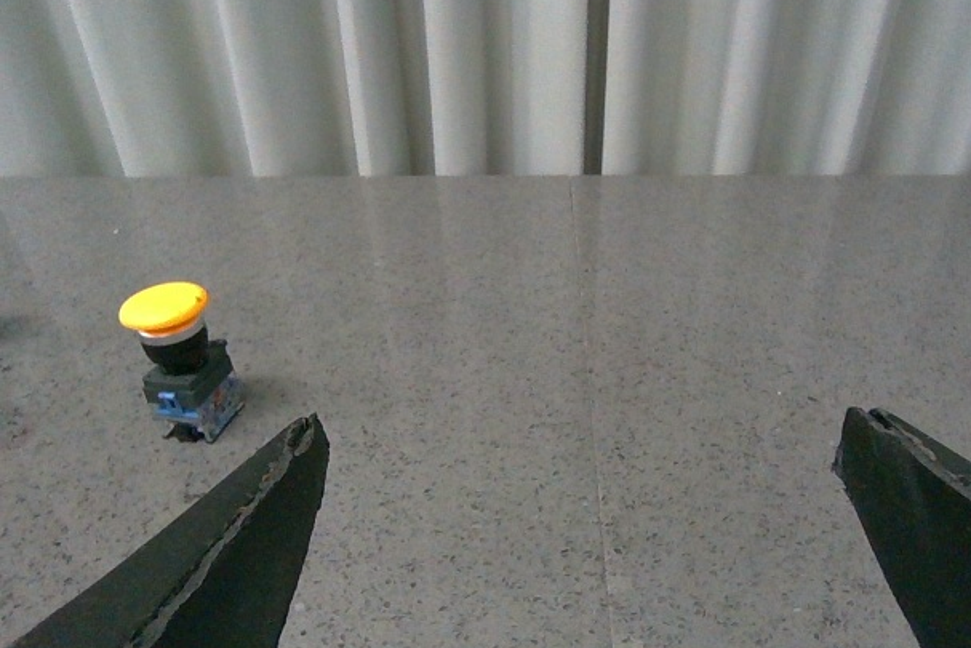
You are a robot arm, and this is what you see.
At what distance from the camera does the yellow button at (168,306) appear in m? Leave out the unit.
0.295
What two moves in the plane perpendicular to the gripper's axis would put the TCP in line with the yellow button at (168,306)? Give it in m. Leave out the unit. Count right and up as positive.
-0.169, -0.085
